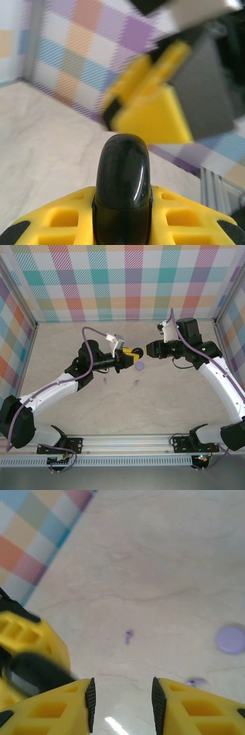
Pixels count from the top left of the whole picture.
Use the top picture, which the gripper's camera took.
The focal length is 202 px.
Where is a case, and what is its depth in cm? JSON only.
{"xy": [121, 189], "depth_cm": 6.6}
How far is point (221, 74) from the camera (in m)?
0.106
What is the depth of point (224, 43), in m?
0.117
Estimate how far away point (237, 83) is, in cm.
12.3
